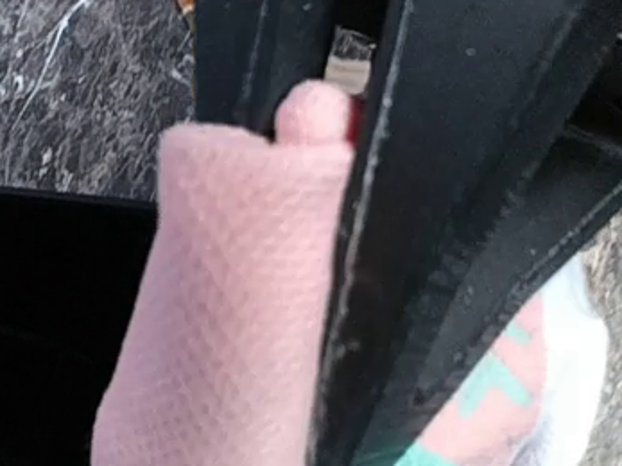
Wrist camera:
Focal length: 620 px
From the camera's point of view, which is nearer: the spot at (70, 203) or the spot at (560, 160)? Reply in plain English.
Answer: Of the spot at (70, 203) and the spot at (560, 160), the lower depth value goes to the spot at (560, 160).
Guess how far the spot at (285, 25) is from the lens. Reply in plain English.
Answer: The distance between the lens and the spot at (285, 25) is 0.067 metres.
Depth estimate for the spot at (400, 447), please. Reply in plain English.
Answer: The spot at (400, 447) sits 0.071 metres from the camera.
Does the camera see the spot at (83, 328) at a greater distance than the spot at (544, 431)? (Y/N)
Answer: Y
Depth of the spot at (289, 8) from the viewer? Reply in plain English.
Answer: Relative to the camera, the spot at (289, 8) sits at a depth of 0.067 metres.
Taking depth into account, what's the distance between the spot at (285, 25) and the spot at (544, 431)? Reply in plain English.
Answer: The straight-line distance between the spot at (285, 25) and the spot at (544, 431) is 0.077 metres.
